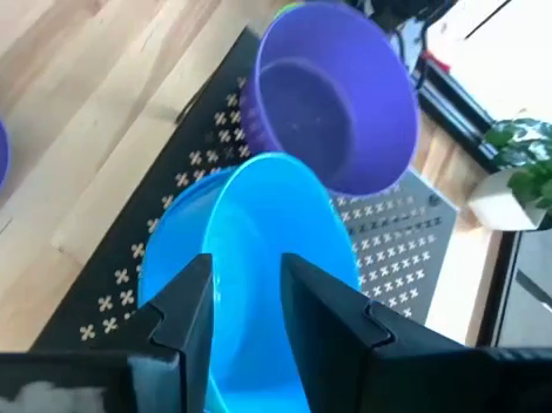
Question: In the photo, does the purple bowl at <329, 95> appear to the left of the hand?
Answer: no

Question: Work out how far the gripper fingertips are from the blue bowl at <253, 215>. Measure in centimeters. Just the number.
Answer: 9.1

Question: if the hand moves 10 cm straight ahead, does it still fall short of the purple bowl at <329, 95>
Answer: yes

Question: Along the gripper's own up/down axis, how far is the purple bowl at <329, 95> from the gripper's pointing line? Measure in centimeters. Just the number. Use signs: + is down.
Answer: -3.6

